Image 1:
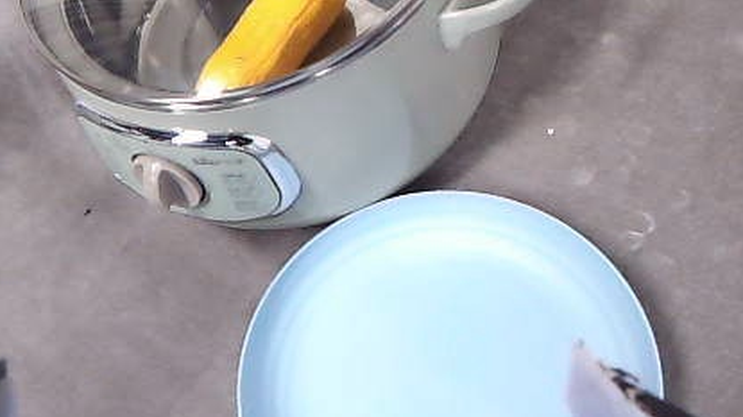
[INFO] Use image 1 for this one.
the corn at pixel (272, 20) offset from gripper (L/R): left by 13 mm
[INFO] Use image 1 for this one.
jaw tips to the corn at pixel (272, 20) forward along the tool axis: 334 mm
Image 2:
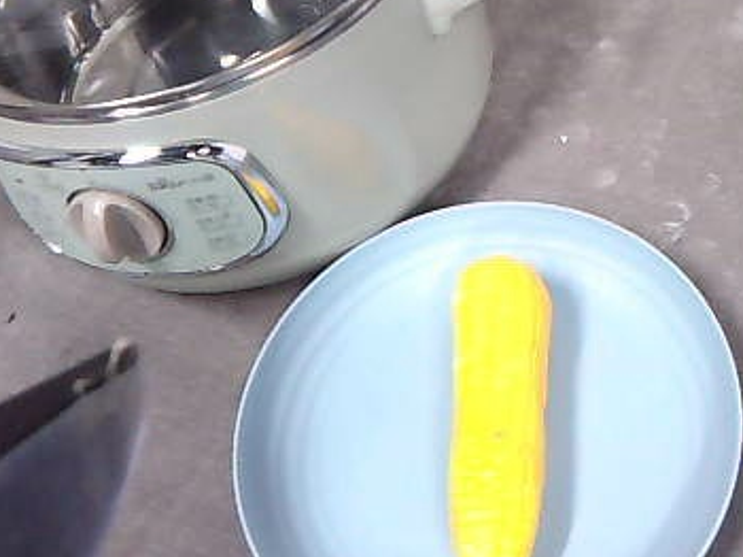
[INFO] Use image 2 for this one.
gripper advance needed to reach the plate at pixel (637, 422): 203 mm
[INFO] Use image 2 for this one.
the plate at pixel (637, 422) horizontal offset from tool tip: right by 61 mm
